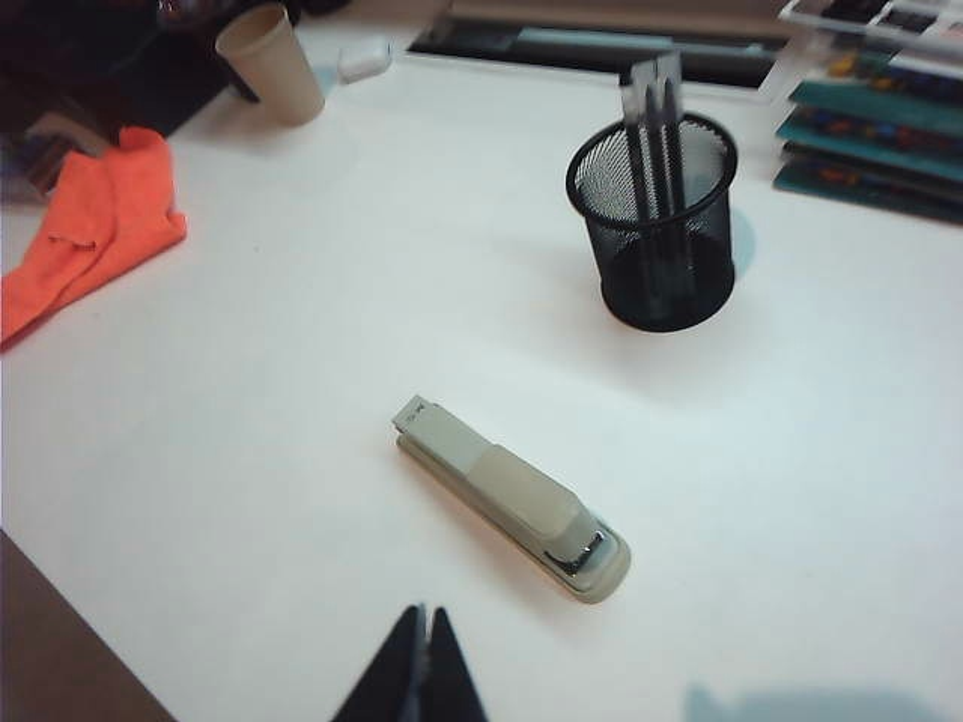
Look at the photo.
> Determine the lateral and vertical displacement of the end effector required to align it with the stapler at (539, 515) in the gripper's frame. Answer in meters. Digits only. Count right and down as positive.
+0.028, +0.146
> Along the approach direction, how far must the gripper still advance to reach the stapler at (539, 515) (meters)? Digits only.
0.171
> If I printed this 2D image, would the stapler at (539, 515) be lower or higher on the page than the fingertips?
higher
